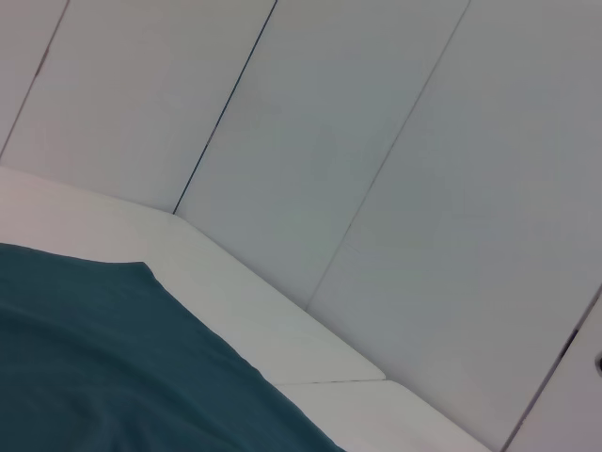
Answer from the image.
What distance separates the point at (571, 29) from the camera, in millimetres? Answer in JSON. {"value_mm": 871}
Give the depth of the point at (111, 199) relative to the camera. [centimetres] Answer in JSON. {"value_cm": 107.4}
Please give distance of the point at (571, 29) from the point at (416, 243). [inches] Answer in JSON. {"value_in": 15.6}
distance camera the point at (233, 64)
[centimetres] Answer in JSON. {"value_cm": 118.4}
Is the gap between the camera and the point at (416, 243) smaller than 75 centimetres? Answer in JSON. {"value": false}
